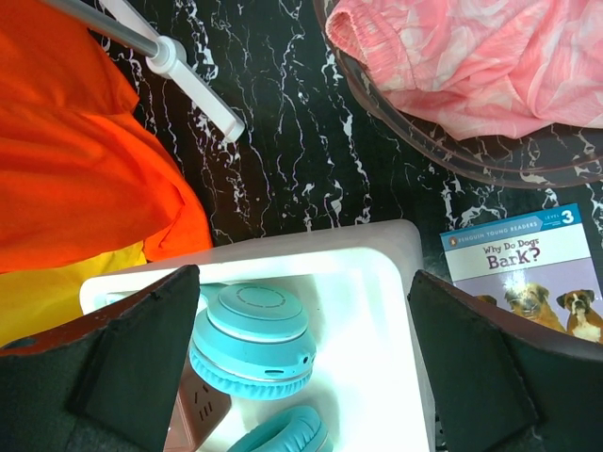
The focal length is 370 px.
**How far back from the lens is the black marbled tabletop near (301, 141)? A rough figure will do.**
Around 530 mm.

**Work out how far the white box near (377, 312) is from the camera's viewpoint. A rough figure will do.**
Maybe 247 mm.

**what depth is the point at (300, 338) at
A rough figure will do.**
It's roughly 236 mm from the lens.

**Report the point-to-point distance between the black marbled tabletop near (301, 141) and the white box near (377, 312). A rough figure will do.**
That's roughly 341 mm.

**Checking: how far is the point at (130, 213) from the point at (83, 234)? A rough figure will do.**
I'd say 84 mm.

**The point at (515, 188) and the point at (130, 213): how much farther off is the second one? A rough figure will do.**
71 mm more distance.

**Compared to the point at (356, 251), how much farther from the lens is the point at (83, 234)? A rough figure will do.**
The point at (83, 234) is 210 mm farther back.

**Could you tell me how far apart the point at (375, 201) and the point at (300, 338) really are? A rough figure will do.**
It comes to 304 mm.

